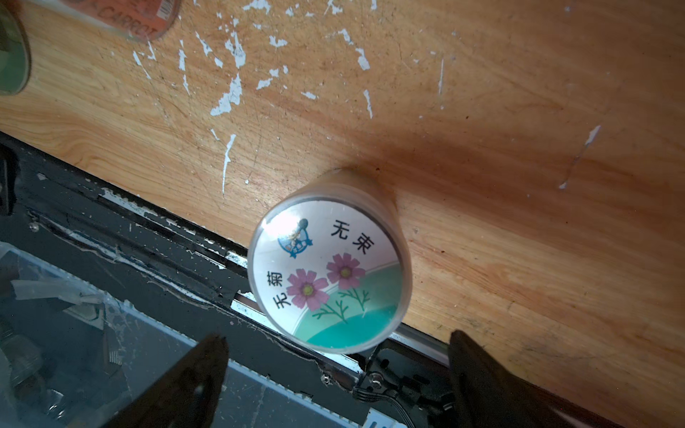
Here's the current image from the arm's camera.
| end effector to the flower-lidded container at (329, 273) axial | 3 cm |
